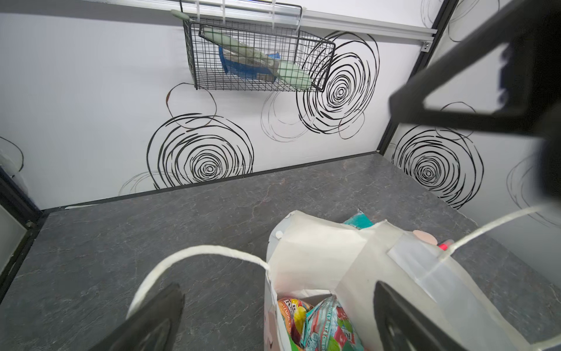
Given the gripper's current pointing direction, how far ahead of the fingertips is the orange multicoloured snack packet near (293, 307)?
122 millimetres
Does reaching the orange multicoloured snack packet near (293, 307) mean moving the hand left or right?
right
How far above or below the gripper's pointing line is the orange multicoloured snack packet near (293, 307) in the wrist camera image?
down: 209 millimetres
